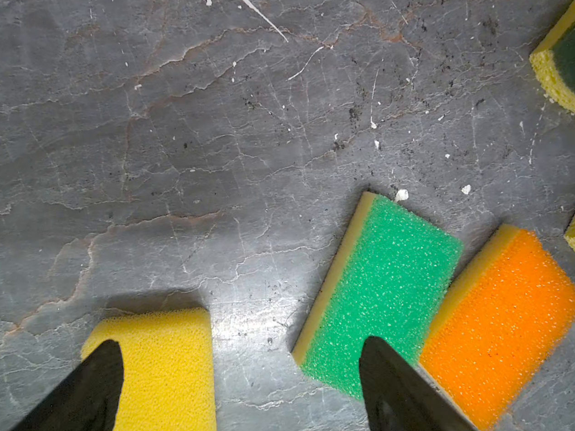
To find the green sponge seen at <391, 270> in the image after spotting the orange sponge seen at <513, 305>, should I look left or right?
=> Left.
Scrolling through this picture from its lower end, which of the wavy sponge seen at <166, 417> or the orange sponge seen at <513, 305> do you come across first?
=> The wavy sponge.
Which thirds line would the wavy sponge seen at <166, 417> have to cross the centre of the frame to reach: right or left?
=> Right.
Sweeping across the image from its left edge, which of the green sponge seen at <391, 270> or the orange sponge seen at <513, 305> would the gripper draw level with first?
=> The green sponge.
